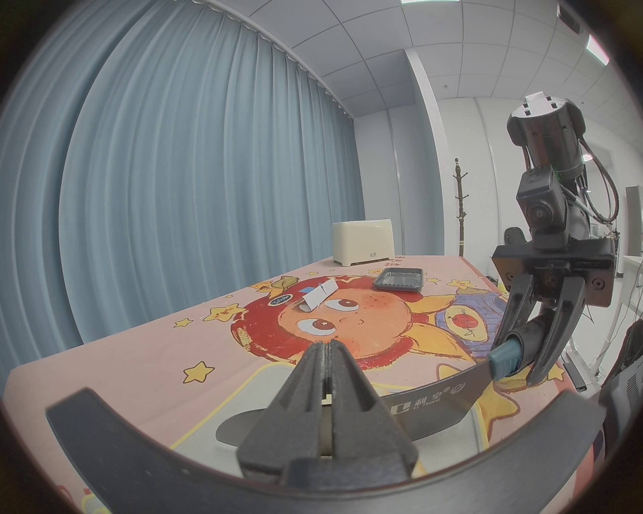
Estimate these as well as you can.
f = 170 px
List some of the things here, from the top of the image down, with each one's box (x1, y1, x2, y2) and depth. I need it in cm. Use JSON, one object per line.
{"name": "cream toaster", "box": [332, 219, 395, 266], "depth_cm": 61.3}
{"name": "black plastic tray", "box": [374, 267, 423, 292], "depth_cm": 39.8}
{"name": "white folded card", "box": [299, 279, 338, 312], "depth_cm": 30.3}

